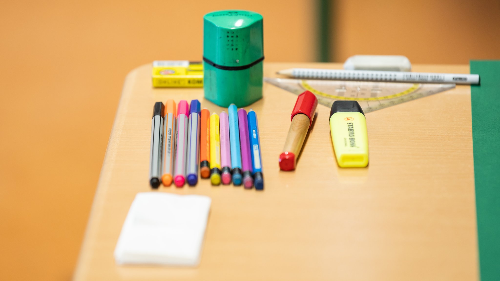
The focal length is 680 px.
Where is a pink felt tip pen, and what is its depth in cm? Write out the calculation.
Position in the image: (181, 144)
Edge pixels: (179, 186), (183, 100)
Size in the image = √((183 - 179)² + (186 - 100)²) = 86 px
True size ≈ 6.0 cm
Distance from the camera = focal length × true size / size in the image = 680 × 6.0 / 86 = 47.4 cm
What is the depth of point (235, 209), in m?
0.43
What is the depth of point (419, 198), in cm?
44.2
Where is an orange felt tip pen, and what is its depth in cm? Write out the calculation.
Position in the image: (168, 142)
Edge pixels: (166, 185), (170, 99)
Size in the image = √((170 - 166)² + (185 - 99)²) = 86 px
True size ≈ 6.1 cm
Distance from the camera = focal length × true size / size in the image = 680 × 6.1 / 86 = 48.2 cm
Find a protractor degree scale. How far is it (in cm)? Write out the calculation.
Position in the image: (360, 91)
Edge pixels: (264, 79), (454, 86)
Size in the image = √((454 - 264)² + (86 - 79)²) = 190 px
True size ≈ 16.4 cm
Distance from the camera = focal length × true size / size in the image = 680 × 16.4 / 190 = 58.7 cm
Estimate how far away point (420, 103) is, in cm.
55.8
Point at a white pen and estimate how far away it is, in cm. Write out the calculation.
Position in the image: (381, 76)
Edge pixels: (278, 71), (477, 79)
Size in the image = √((477 - 278)² + (79 - 71)²) = 199 px
True size ≈ 17.7 cm
Distance from the camera = focal length × true size / size in the image = 680 × 17.7 / 199 = 60.5 cm
